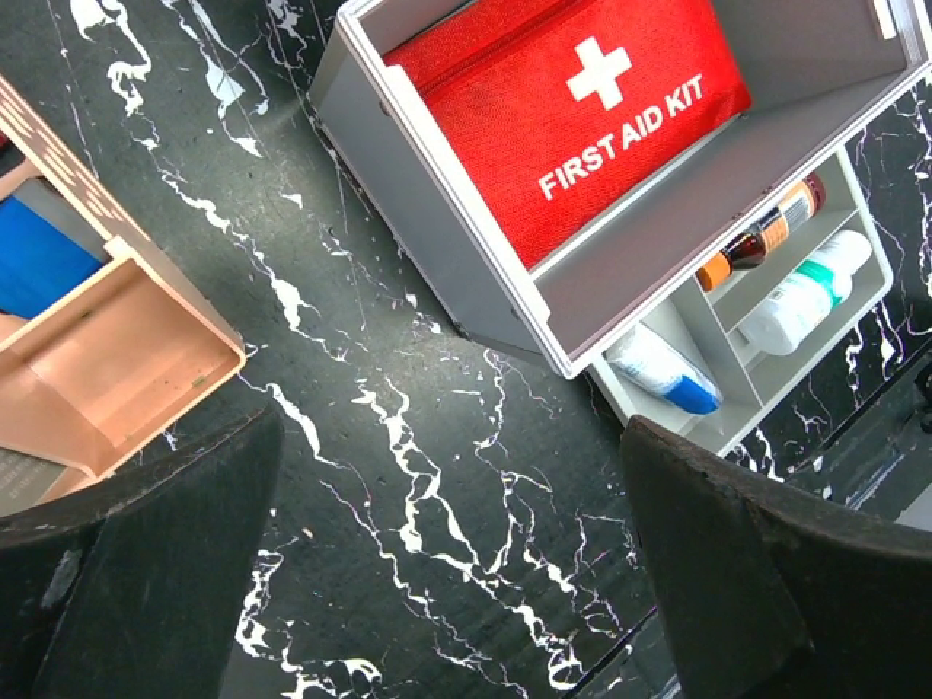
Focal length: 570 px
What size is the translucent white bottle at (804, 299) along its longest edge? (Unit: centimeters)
My estimate is 11 cm.
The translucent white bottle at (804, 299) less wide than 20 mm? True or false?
False
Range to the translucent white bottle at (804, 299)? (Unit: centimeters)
It's roughly 38 cm from the lens.
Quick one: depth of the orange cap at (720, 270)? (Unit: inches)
Close to 14 in.
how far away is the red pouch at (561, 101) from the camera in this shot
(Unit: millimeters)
Roughly 303 mm.
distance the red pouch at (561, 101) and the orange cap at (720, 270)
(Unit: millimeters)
They're about 148 mm apart.
